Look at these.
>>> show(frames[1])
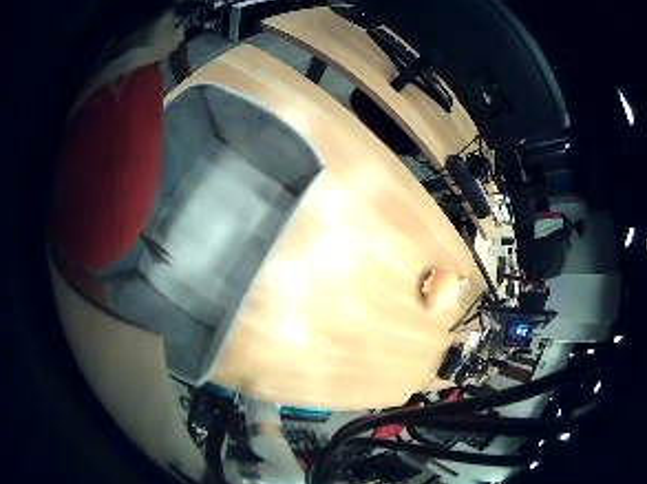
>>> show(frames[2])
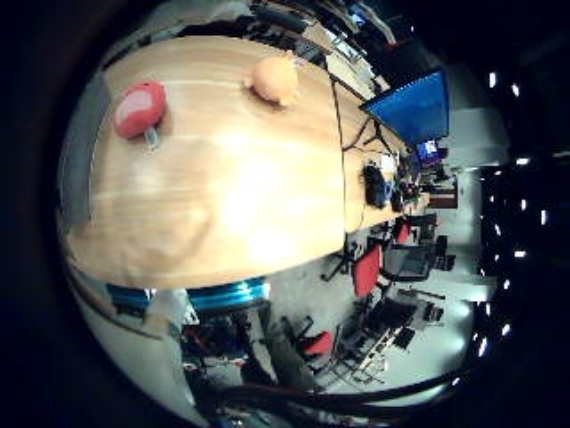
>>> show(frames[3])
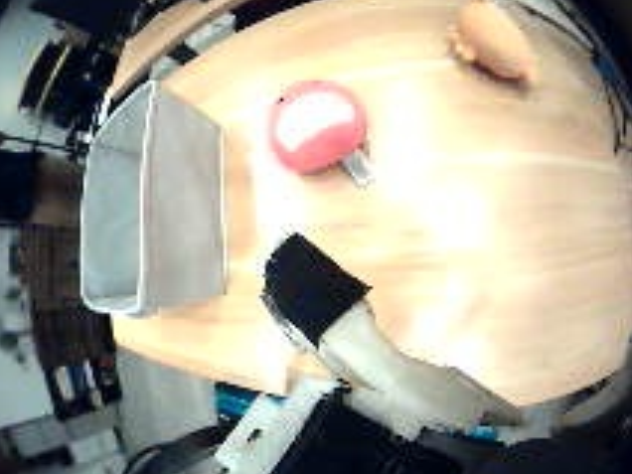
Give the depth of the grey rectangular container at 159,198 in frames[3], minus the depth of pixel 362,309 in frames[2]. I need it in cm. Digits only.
-152.3
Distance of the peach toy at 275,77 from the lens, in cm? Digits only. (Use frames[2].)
23.4
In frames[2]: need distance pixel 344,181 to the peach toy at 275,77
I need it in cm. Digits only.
43.2
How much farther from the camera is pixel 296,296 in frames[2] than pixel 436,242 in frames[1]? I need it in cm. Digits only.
68.4
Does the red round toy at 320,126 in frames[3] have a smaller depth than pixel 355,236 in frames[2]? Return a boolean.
true
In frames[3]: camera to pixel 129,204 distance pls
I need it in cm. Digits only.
37.2
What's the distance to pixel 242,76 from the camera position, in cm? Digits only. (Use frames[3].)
38.4
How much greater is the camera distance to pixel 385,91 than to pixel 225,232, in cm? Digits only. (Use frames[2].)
8.3
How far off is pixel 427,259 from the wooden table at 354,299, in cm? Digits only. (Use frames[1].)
27.8
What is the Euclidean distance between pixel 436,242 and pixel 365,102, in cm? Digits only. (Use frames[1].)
74.1
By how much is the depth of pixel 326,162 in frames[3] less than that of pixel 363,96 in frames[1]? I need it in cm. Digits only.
32.8
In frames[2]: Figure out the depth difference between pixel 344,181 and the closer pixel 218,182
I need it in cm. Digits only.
27.4
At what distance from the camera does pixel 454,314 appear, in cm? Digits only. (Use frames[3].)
24.9
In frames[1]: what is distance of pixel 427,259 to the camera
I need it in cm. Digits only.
46.2
